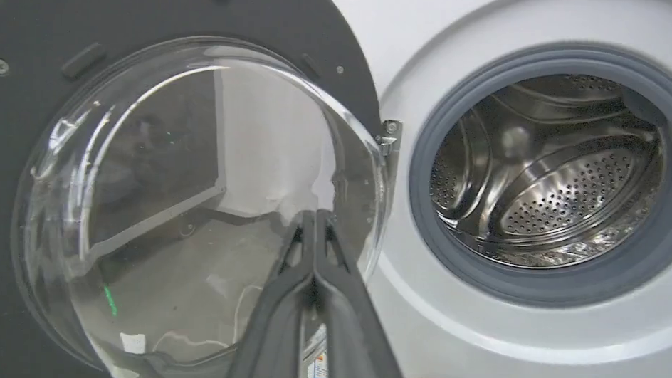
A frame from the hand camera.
(1) how far away is the surface at (258, 48) from the surface at (313, 20)
A rough figure will do. Tell me briefly.
Solution: Close to 63 millimeters.
(2) how far away is the surface at (596, 126) from the surface at (616, 82)
A rough figure will do. Tell me briefly.
Solution: Close to 338 millimeters.
(3) how far away is the surface at (551, 7) from the surface at (520, 375)
A rough figure will do. Tell me briefly.
Solution: Close to 488 millimeters.
(4) From where the camera stands, is the surface at (596, 126) or the surface at (520, 375) closer? Answer in a sentence.
Solution: That would be the surface at (520, 375).
(5) Tell me which of the surface at (520, 31) and the surface at (313, 20) sits nearer to the lens. Tell me briefly.
Solution: Should be the surface at (313, 20).
(6) Compared with the surface at (551, 7), is the surface at (258, 48) farther from the camera?
Solution: no
(7) What is the depth value of the surface at (616, 82)? A rough figure will do. Answer in a sentence.
Solution: It's 378 millimeters away.
